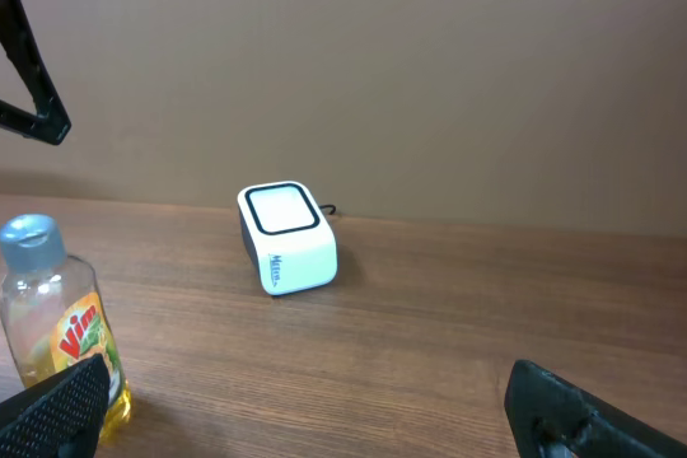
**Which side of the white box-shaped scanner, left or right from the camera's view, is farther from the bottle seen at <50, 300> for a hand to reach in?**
right

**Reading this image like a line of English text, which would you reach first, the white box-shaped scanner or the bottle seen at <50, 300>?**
the bottle

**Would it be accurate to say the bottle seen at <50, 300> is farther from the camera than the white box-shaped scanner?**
no

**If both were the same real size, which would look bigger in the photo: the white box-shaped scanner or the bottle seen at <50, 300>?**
the bottle

